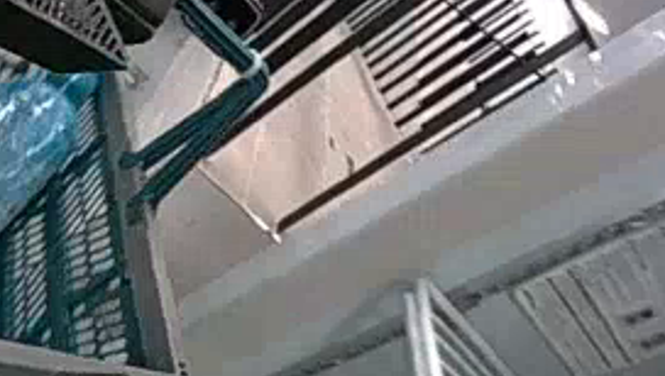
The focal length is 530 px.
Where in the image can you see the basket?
[25,355]

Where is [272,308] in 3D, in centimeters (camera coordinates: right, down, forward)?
(-4.2, 8.5, 36.9)

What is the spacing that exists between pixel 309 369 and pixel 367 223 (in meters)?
0.150

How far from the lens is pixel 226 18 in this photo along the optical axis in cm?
37.3

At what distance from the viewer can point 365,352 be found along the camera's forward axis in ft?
1.299

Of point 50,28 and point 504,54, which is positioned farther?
point 504,54

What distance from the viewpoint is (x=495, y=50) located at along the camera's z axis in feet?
11.915

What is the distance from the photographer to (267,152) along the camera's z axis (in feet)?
5.129

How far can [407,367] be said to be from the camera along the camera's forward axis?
1.334ft

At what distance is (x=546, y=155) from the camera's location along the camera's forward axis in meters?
0.297

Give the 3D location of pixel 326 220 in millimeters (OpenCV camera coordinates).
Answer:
(-4, 22, 355)

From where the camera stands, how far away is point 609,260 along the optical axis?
13.41 inches

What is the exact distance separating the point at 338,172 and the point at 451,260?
1.690 m

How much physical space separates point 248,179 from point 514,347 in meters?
1.057

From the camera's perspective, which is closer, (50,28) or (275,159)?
(50,28)

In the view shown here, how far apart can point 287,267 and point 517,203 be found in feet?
0.491

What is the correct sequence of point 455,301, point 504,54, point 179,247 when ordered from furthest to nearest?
point 504,54 > point 179,247 > point 455,301

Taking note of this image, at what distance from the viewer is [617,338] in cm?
38.6
